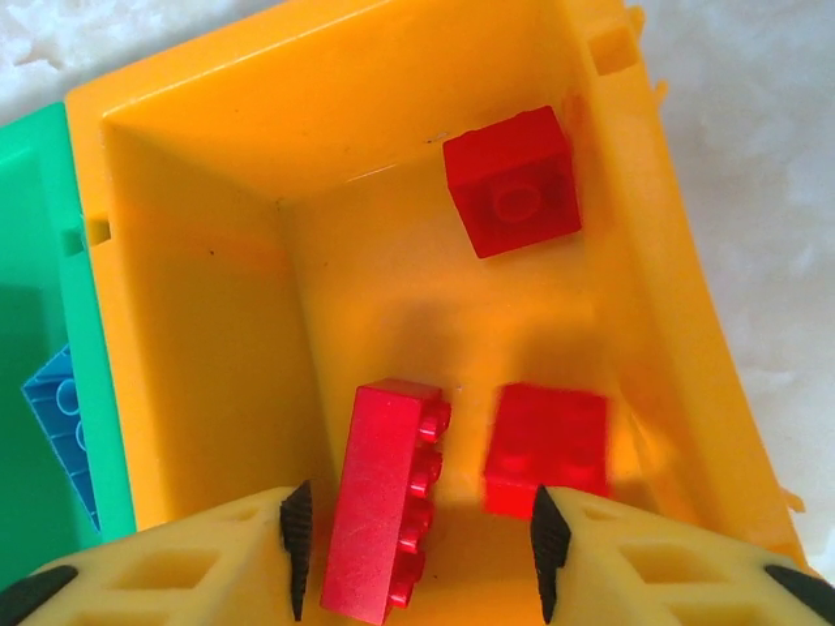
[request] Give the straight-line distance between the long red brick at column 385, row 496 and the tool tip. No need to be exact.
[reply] Around 5 cm.
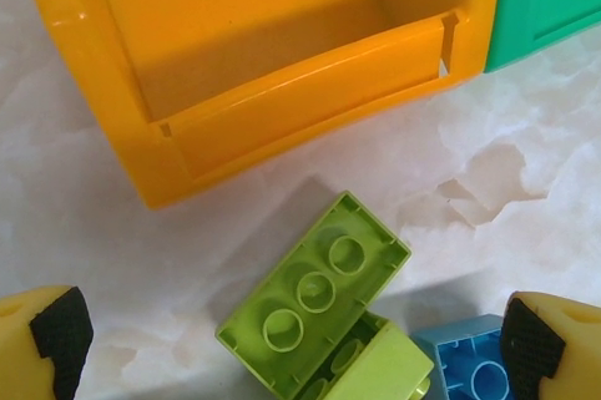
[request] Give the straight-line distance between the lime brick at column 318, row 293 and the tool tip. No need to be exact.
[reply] Around 7 cm.
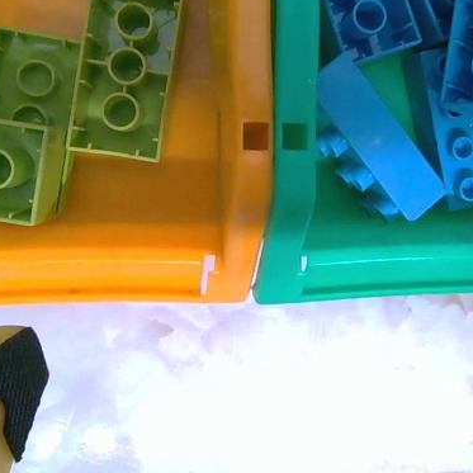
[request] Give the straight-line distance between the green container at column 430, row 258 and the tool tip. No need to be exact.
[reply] Around 9 cm.
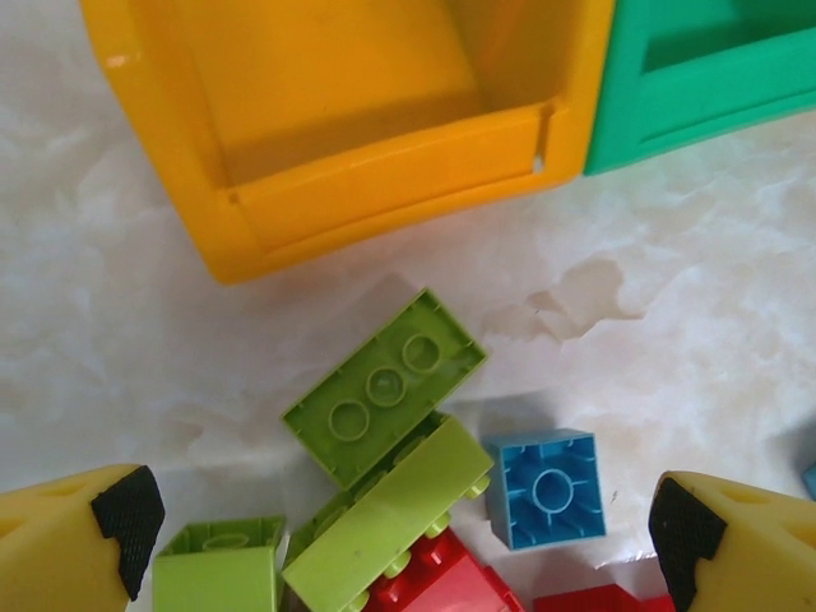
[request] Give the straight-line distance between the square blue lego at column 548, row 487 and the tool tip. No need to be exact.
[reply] Around 9 cm.
